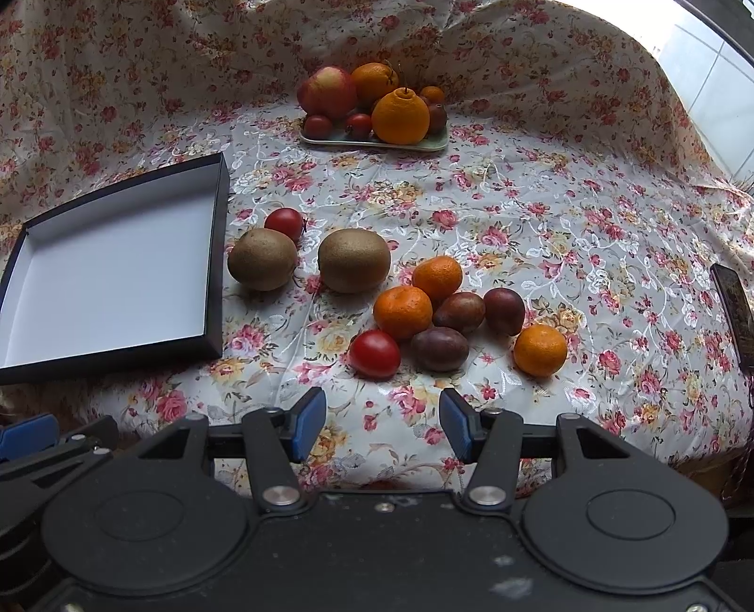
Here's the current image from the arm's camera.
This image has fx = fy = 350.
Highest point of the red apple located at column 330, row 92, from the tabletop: 75 mm
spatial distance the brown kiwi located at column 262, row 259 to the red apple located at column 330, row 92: 243 mm
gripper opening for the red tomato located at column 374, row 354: 36 mm
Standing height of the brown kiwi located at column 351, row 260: 39 mm
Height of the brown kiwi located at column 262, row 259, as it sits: 42 mm
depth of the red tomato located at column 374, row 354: 239 mm
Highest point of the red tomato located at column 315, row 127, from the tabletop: 27 mm
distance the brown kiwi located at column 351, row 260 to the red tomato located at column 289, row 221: 77 mm
